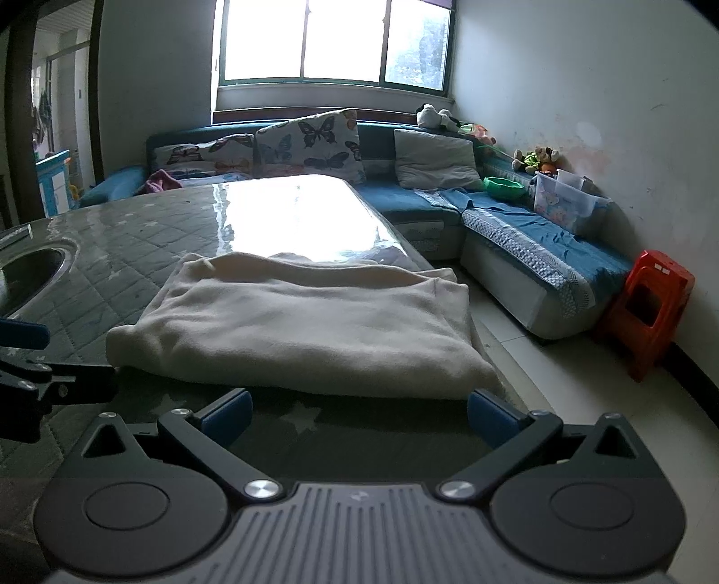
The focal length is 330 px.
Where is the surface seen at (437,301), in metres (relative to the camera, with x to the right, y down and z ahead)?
(0.060, -0.008, 0.254)

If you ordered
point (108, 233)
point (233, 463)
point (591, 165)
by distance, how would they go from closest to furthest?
point (233, 463), point (108, 233), point (591, 165)

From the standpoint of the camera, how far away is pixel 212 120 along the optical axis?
1652 mm

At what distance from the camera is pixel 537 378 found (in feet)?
3.66

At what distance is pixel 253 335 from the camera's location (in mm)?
199

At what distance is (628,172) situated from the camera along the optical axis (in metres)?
1.19

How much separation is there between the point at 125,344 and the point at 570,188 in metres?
1.85

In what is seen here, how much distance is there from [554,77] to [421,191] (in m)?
1.22

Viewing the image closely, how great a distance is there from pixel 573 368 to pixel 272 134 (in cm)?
187.2

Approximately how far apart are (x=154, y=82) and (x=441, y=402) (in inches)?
85.37

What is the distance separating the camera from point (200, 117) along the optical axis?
5.144 ft

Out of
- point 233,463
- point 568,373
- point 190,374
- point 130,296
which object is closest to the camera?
point 233,463

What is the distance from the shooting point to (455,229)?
159.6cm

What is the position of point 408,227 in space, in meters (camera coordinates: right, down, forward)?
(0.225, -0.395, 1.531)

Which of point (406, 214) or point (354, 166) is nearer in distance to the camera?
point (406, 214)

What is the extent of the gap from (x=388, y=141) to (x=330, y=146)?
1.312 ft

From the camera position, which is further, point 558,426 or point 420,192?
point 420,192

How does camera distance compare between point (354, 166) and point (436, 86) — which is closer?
point (354, 166)

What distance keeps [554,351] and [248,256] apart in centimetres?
134.2

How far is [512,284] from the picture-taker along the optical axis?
1.33 m

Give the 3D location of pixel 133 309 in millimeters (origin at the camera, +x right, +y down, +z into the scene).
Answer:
(-206, -2, 253)

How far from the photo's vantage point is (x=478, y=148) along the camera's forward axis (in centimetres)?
202.4

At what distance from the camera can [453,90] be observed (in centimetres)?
241.0
